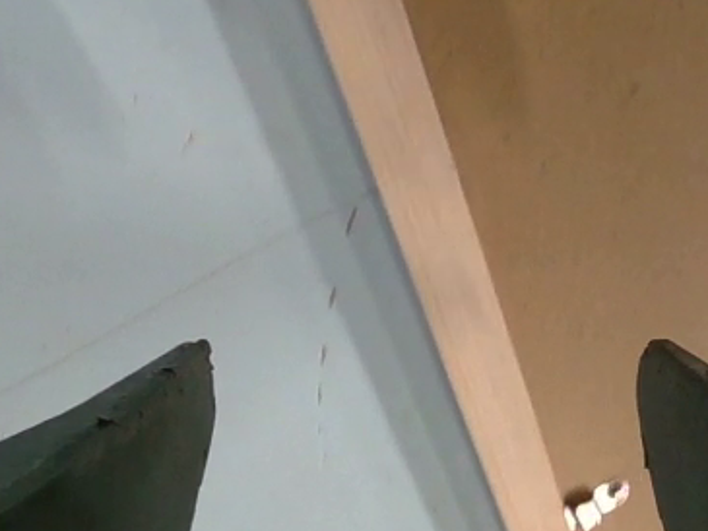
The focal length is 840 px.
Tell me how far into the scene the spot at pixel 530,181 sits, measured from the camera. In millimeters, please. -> 181 millimeters.
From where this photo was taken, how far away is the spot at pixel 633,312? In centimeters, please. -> 20.0 centimeters.
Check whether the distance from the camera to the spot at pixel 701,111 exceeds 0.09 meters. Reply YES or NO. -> YES.
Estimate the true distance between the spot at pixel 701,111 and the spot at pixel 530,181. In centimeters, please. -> 4.1 centimeters.
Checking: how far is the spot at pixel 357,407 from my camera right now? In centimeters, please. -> 20.6 centimeters.
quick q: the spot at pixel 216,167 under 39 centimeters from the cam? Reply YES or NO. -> YES.
